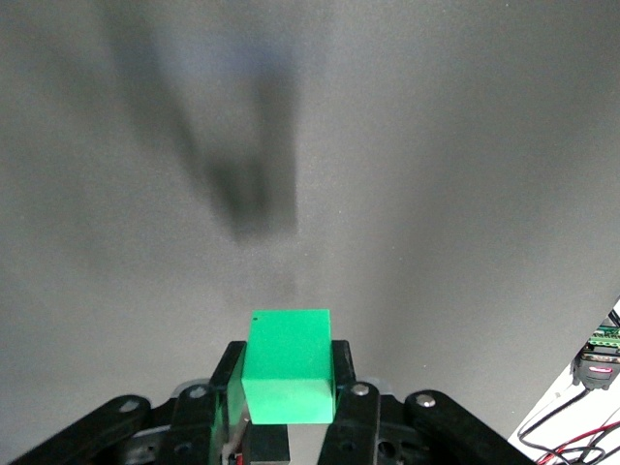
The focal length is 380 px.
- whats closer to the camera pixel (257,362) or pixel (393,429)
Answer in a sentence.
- For pixel (257,362) versus pixel (393,429), closer to the camera is pixel (393,429).
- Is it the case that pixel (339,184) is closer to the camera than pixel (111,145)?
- no
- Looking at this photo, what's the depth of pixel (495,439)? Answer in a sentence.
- Measured from the camera, pixel (495,439) is 9.3 centimeters away.
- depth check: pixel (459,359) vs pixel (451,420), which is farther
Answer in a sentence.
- Of the pair pixel (459,359) and pixel (451,420), the one farther out is pixel (459,359).
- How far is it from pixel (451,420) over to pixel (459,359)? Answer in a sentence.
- The estimated distance from pixel (459,359) to pixel (451,420) is 24.8 centimeters.
